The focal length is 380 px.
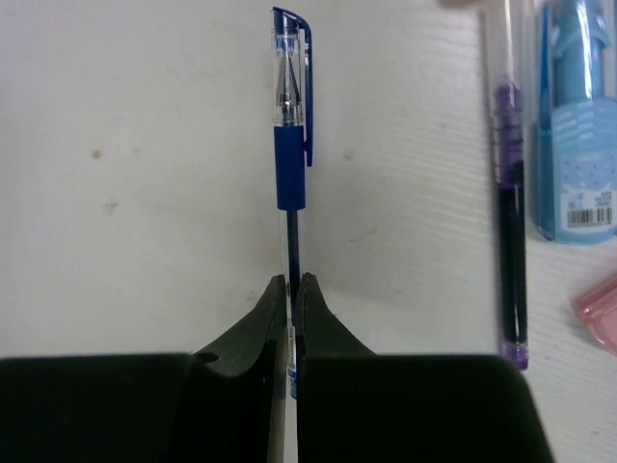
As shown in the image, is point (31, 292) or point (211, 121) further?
point (31, 292)

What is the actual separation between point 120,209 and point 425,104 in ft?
0.51

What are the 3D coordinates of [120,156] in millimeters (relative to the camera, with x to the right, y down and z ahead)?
(-94, -38, 188)

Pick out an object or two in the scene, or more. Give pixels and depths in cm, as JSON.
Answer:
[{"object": "purple pen", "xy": [509, 212], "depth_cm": 14.2}, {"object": "blue pen", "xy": [290, 145], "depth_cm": 12.9}]

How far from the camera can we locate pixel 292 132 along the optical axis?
0.13 m

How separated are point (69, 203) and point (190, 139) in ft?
0.28

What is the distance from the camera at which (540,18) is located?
0.415 ft

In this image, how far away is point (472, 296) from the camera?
0.520 feet

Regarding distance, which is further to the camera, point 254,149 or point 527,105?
point 254,149

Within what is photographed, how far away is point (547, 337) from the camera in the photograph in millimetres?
155

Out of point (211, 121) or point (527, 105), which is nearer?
point (527, 105)

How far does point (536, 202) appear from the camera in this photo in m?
0.14

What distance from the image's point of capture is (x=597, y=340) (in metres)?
0.14

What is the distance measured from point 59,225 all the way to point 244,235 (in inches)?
4.42

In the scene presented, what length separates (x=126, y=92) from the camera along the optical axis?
0.582 ft

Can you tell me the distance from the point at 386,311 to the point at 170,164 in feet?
0.40

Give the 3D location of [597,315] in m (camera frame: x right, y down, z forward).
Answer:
(0.106, 0.030, 0.138)

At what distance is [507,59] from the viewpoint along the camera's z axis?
132 mm
